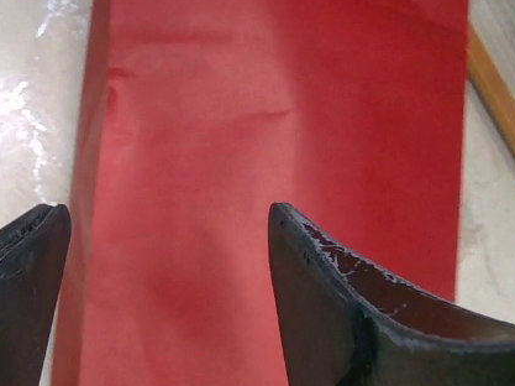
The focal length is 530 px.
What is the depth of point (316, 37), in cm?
29.1
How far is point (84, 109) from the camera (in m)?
0.328
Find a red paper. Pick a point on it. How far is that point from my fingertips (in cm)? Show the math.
Where the fingertips would meet: at (166, 213), depth ≈ 14.8 cm
Red paper: at (274, 81), depth ≈ 27.8 cm
Forward = object depth - fingertip depth = 27.8 - 14.8 = 13.0 cm
Right of the fingertips ≈ 5.0 cm
Down from the fingertips ≈ -4.8 cm
Distance = sqrt(forward^2 + right^2 + down^2) = sqrt(13.0^2 + 5.0^2 + (-4.8)^2) = 14.7 cm
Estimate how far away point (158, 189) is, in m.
0.262
